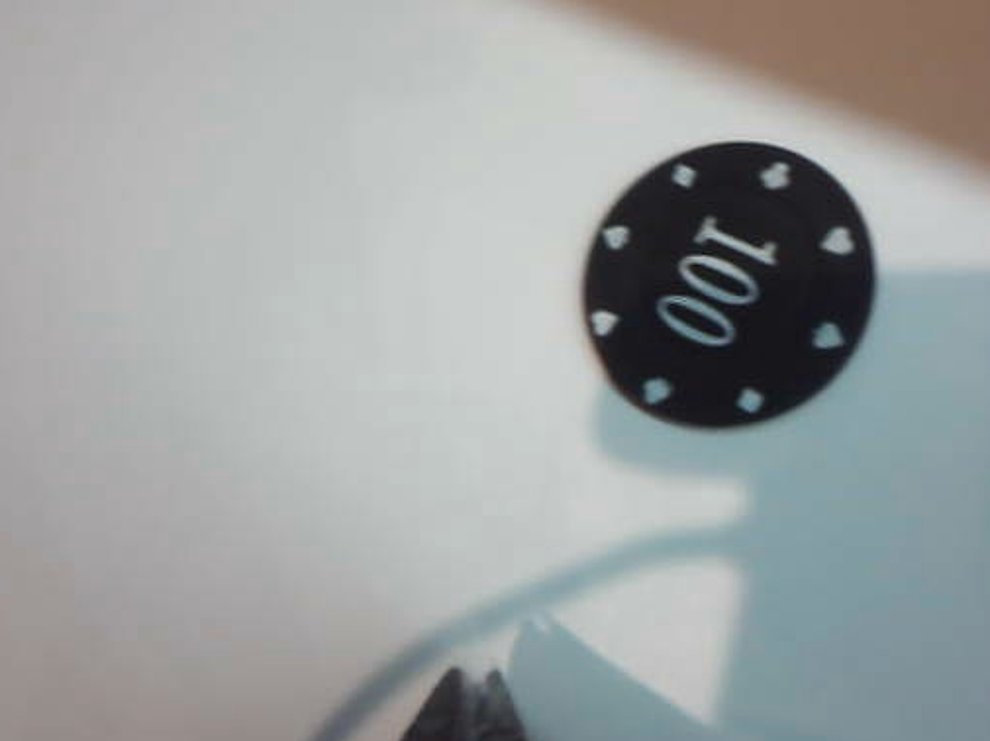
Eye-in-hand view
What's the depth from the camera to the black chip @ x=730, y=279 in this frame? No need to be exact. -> 12 cm
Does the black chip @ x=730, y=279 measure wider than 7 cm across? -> no
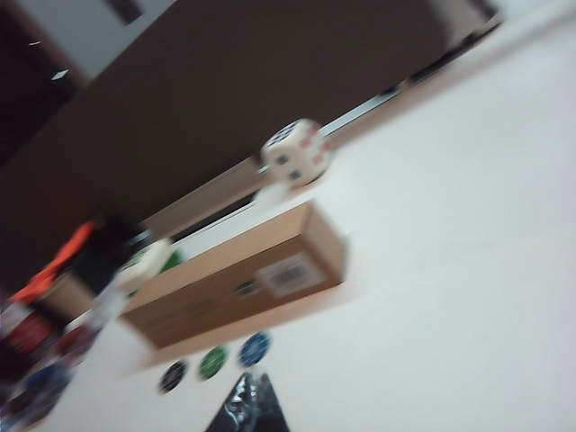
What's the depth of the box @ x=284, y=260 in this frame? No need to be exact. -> 39 cm
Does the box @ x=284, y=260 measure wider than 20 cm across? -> no
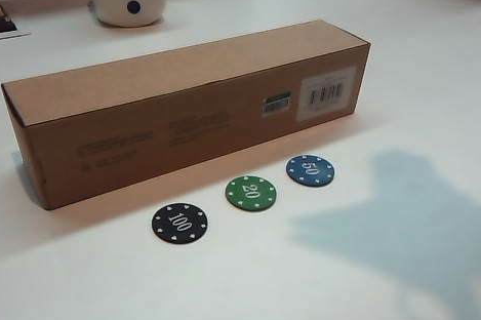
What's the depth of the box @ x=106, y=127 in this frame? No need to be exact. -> 31 cm
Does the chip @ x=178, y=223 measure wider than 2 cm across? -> yes
